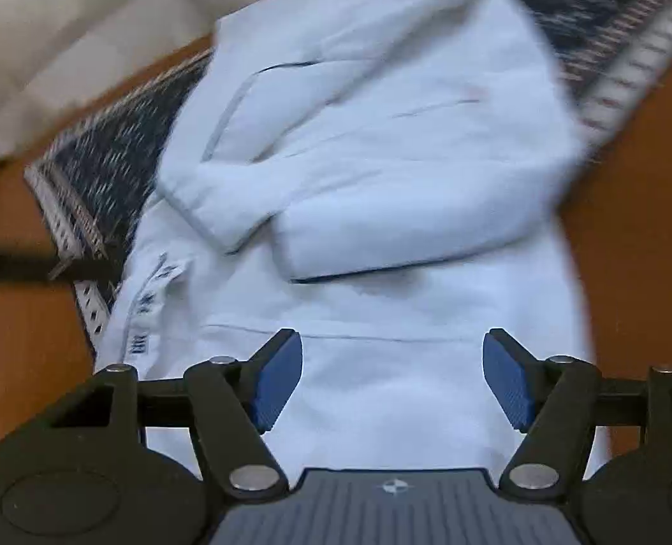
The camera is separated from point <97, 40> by 641 millimeters.
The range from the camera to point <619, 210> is 199 millimeters.
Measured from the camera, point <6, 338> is 438 millimeters away.
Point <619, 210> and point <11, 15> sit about 889 millimeters from each other.
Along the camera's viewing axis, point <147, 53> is 664 millimeters out.
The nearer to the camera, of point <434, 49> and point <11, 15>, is point <434, 49>.
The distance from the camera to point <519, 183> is 197 millimeters.
